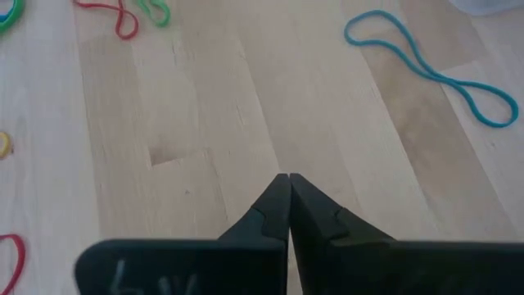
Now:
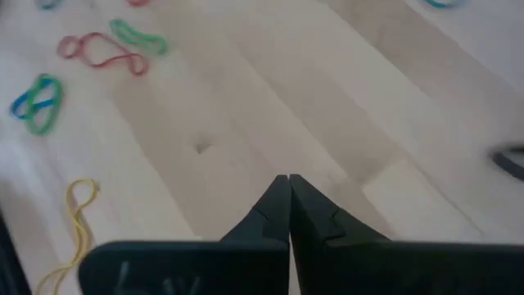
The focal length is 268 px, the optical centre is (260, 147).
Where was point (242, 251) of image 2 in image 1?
on the gripper
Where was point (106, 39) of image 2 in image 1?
out of view
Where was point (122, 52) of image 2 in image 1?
[116, 4]
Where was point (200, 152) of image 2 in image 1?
[155, 161]
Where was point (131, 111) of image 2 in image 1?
[96, 76]
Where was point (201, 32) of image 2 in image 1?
[215, 22]
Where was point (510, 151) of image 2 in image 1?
out of view
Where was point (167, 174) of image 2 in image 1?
[105, 170]
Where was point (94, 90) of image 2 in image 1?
[63, 32]
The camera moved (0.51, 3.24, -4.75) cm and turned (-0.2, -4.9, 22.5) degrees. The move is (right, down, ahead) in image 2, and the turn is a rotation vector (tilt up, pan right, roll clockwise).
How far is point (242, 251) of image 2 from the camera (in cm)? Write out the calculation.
In image 1: it moves with the camera, so can't triangulate
Depth by eye ~ 3.5 cm
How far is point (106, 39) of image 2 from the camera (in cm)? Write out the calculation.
In image 1: out of view, so can't triangulate
Depth by eye ~ 31.6 cm
